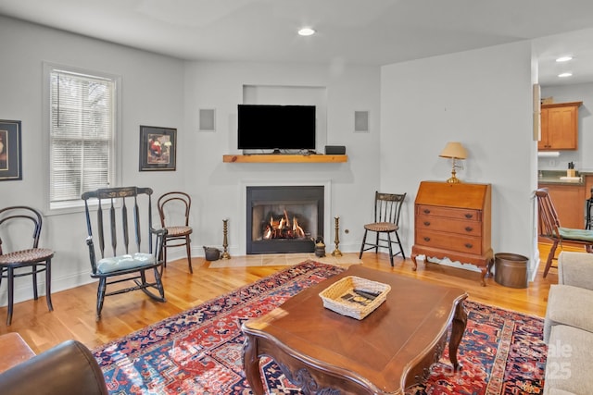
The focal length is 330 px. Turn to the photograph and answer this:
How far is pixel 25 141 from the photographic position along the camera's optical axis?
3088mm

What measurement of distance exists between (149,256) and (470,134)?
12.3ft

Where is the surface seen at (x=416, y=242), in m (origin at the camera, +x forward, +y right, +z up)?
(3.92, 1.41, -0.53)

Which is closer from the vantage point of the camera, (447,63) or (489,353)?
(489,353)

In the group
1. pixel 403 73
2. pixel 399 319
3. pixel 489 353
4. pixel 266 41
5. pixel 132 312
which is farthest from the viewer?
pixel 403 73

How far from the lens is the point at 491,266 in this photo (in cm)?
374

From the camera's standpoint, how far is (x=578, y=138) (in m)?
5.36

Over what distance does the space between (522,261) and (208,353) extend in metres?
3.19

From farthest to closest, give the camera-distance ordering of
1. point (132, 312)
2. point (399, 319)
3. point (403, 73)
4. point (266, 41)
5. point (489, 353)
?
point (403, 73), point (266, 41), point (132, 312), point (489, 353), point (399, 319)

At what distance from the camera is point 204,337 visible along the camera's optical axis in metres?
2.40

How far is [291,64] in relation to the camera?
4.45 meters

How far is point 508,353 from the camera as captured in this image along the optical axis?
2186 mm

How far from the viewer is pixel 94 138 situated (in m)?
3.64

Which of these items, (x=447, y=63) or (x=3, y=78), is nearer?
(x=3, y=78)

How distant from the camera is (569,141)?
17.5ft

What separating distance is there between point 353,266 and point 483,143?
251cm

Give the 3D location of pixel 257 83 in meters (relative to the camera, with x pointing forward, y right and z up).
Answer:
(4.45, -0.53, 1.52)

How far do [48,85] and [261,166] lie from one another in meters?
2.43

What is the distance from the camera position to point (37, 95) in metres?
3.14

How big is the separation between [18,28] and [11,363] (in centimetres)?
315

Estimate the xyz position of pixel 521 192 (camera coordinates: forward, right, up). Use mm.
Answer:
(3662, 2472, 51)

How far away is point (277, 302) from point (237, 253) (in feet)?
5.53
